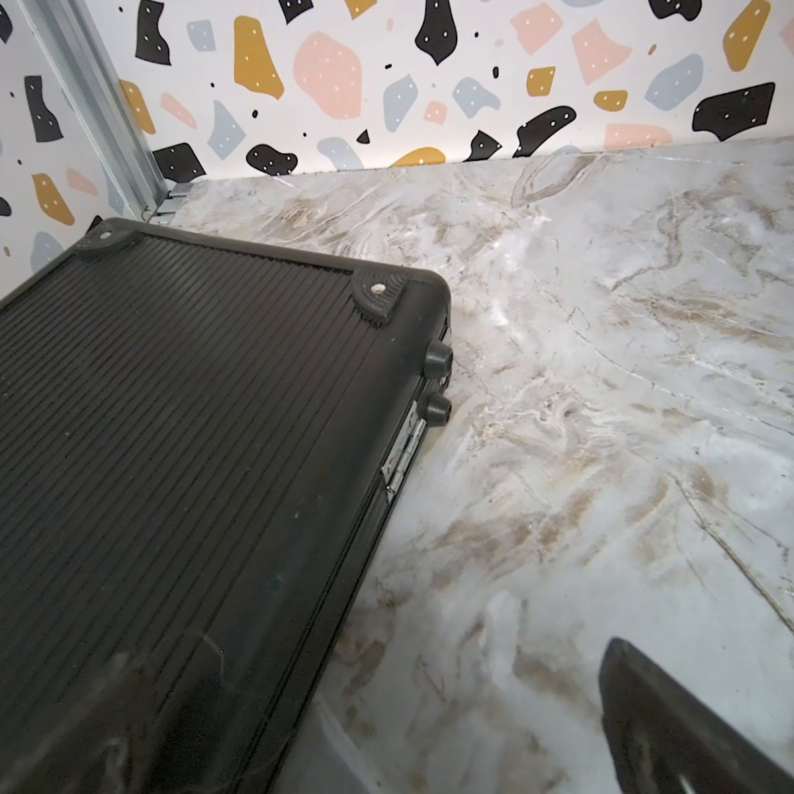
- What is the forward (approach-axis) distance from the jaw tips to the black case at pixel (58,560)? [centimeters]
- Looking down the gripper's axis, the fingertips are behind the black case by 3.4 centimeters.
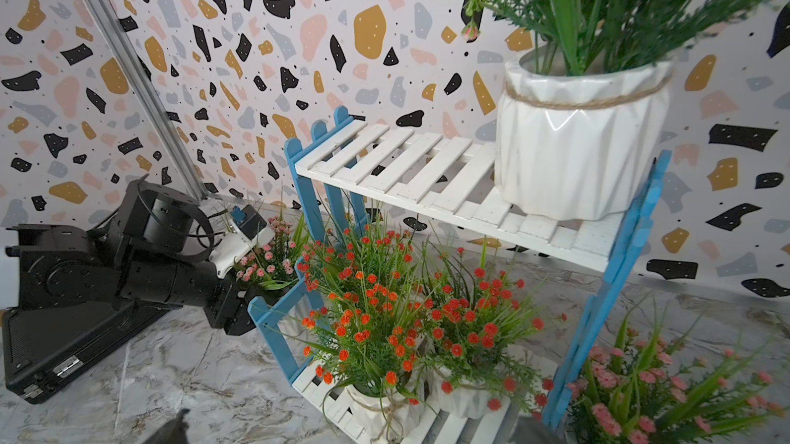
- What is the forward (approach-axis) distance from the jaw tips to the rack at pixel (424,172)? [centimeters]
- Looking down the gripper's axis, the fingertips are behind the rack by 22.2 centimeters.
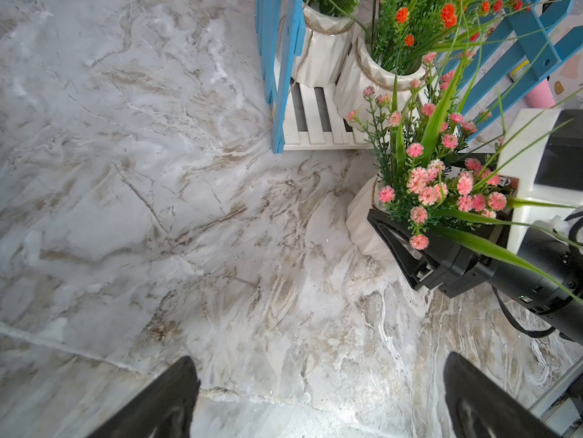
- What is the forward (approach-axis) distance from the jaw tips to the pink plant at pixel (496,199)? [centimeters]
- Looking down the gripper's axis, the fingertips are behind the pink plant at pixel (496,199) by 8.3 centimeters.
